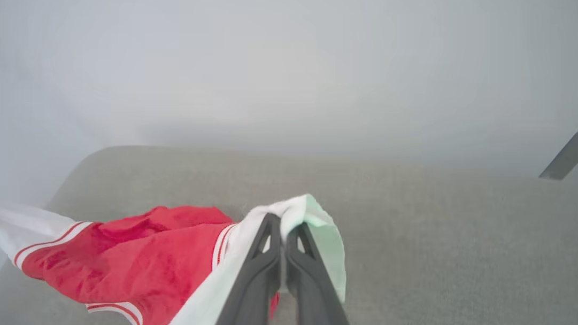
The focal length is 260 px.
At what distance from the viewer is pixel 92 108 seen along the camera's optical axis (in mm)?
737

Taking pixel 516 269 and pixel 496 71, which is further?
pixel 496 71

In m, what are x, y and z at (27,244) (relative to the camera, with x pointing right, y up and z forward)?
(-0.291, -0.091, 0.272)

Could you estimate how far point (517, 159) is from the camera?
46.4 centimetres

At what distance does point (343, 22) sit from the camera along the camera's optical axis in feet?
1.215

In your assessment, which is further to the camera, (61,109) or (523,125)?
(61,109)

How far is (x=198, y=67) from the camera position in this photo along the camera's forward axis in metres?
0.510

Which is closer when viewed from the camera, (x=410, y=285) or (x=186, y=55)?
(x=410, y=285)

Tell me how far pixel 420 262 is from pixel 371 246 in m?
0.054

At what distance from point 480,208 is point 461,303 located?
121 millimetres

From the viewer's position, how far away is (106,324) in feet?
1.084

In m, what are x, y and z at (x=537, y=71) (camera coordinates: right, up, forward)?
(0.325, 0.120, 0.345)

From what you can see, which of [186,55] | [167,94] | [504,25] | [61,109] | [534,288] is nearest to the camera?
[534,288]

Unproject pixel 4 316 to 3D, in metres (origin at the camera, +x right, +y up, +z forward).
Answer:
(-0.468, -0.253, 0.384)

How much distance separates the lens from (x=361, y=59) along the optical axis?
1.331 feet

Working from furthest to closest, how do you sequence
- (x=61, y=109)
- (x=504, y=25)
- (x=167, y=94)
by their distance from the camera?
1. (x=61, y=109)
2. (x=167, y=94)
3. (x=504, y=25)

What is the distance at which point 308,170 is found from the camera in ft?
1.363

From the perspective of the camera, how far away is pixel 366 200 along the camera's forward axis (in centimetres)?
35.8

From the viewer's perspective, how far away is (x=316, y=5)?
363mm

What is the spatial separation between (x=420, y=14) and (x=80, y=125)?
979 millimetres

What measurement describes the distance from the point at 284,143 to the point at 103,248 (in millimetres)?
407

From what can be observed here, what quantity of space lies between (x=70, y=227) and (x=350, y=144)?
0.483 meters

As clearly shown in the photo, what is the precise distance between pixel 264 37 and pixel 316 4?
9.8cm
